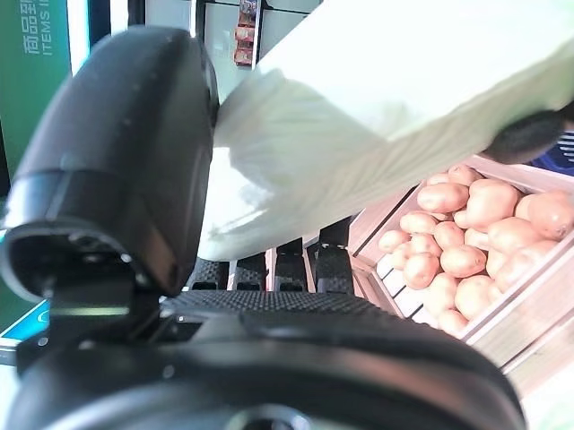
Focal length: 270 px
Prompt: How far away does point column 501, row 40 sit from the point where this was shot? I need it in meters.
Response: About 0.065 meters

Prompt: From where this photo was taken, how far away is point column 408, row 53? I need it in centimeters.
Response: About 7.4 centimeters

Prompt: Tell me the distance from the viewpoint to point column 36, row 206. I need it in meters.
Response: About 0.047 meters

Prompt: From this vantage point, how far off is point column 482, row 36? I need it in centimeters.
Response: About 6.7 centimeters

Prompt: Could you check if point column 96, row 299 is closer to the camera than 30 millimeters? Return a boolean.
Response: False

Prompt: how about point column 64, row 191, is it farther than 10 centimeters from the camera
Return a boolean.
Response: False

